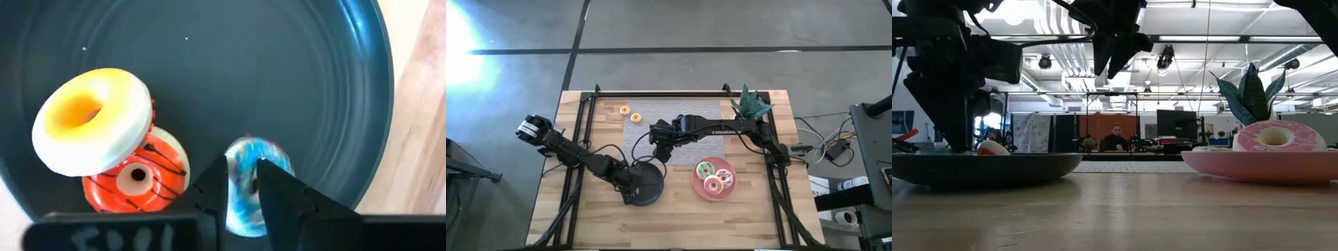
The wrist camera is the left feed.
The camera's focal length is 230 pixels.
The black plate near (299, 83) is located 9 centimetres from the end effector's fingertips.
